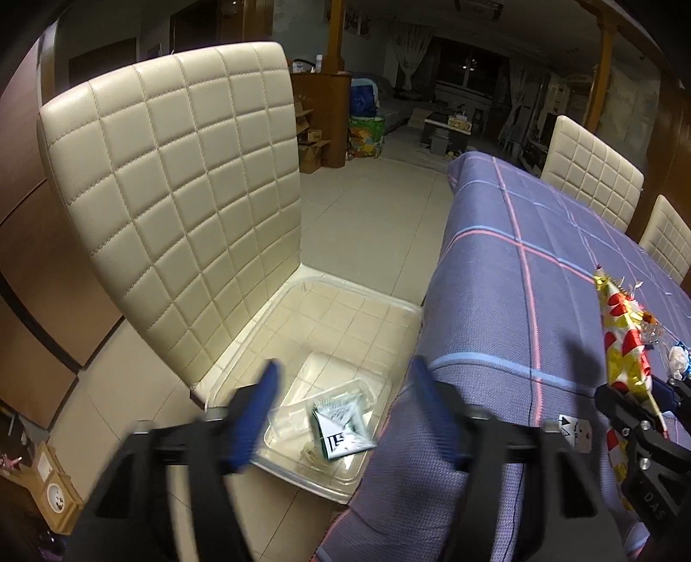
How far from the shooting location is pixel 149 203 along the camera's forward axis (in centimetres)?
22.9

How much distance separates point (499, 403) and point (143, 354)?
4.121 feet

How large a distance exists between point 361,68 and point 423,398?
506.6cm

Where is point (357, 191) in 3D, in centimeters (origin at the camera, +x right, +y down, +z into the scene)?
(8.7, -76.7, 188.7)

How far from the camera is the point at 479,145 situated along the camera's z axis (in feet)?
11.487

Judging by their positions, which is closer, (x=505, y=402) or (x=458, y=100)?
(x=505, y=402)

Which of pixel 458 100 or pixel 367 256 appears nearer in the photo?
pixel 367 256

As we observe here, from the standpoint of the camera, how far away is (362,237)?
4.936ft

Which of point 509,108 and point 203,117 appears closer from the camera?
point 203,117

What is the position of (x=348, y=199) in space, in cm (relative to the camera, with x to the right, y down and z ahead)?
(1.8, -65.9, 178.6)

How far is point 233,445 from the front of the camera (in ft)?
0.208

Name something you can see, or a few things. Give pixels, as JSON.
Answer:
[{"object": "clear plastic bin", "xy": [354, 329]}]

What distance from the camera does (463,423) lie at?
7.1cm

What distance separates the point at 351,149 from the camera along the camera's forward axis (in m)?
2.318

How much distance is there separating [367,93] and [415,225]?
1592 mm

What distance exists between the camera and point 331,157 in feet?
6.840

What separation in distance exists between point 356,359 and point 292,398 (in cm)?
13.9

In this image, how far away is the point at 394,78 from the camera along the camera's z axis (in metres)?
4.209
